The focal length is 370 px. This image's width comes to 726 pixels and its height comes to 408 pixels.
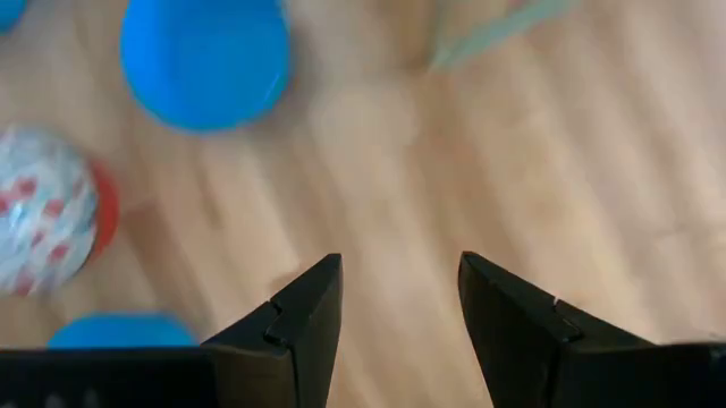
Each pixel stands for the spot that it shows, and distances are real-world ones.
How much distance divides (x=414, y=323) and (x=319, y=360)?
225 mm

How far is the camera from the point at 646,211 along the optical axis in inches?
10.31

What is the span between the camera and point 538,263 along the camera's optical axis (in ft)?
0.90

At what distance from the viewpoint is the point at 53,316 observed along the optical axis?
32.4cm

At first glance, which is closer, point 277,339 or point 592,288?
point 277,339

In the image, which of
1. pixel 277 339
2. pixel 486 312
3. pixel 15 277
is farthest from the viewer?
pixel 15 277

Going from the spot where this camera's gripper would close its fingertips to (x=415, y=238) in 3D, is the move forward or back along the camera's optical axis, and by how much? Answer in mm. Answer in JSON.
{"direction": "forward", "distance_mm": 174}

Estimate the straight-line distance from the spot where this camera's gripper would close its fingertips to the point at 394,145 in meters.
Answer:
0.18

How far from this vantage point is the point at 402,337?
28.9 cm

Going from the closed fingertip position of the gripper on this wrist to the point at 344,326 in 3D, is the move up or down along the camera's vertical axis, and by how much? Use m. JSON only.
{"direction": "down", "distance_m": 0.080}

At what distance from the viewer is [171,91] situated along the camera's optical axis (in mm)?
281

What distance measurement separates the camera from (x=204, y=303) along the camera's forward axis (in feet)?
1.01

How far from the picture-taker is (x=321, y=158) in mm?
288

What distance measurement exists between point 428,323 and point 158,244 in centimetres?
23.4

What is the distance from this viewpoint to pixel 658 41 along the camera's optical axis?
0.836 feet

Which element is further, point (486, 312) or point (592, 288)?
point (592, 288)

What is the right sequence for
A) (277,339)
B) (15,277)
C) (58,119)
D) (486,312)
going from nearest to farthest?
(277,339), (486,312), (15,277), (58,119)

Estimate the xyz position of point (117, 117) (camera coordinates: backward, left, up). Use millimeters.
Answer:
(-307, 212, 74)

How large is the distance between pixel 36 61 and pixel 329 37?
0.26 meters

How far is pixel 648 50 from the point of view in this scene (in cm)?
25.6

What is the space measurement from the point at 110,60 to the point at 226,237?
0.587ft

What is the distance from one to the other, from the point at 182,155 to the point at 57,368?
0.985 feet

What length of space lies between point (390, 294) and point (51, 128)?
324 mm

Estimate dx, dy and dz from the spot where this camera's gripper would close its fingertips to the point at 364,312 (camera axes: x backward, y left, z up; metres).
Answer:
(-0.182, 0.014, -0.067)

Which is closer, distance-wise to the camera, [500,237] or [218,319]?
[500,237]

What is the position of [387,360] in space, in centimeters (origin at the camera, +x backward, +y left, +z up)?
(-29.1, -1.5, -12.5)

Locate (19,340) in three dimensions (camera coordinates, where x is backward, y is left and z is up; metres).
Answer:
(-0.329, 0.315, -0.123)
